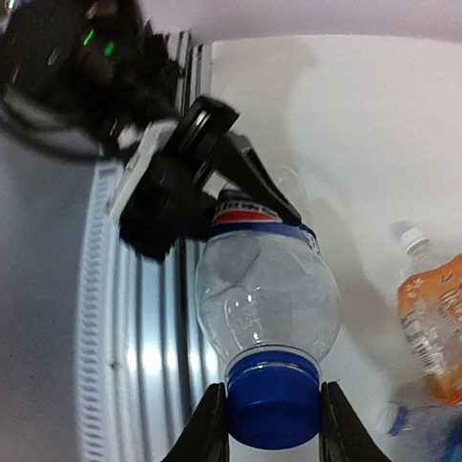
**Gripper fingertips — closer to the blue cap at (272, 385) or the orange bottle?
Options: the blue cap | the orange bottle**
the blue cap

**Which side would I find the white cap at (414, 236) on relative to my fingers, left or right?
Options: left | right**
right

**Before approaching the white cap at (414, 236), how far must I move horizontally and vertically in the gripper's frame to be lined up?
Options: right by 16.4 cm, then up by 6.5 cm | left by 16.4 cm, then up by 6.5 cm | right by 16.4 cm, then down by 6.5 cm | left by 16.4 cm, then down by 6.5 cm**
right by 16.4 cm, then down by 6.5 cm

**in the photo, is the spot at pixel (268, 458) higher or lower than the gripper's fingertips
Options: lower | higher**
lower

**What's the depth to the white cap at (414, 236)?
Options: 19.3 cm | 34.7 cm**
34.7 cm

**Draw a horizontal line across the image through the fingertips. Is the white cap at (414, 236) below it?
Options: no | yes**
no

